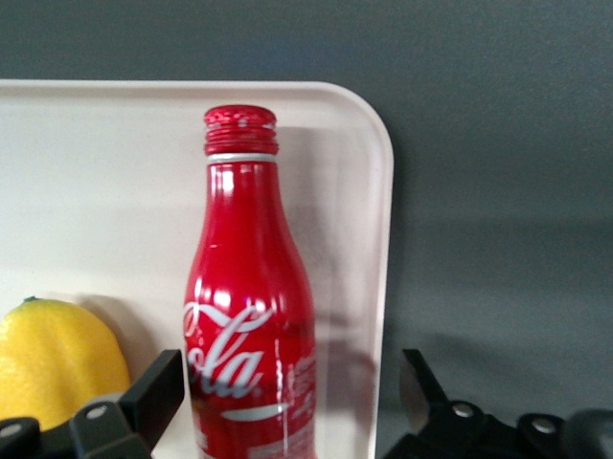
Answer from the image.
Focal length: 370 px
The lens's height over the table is 176 mm.
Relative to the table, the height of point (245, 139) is 47 mm.
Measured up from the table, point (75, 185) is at 0 mm.
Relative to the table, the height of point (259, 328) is 57 mm.
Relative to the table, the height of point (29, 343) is 45 mm.
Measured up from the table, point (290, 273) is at 45 mm.
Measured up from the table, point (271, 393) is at 56 mm.
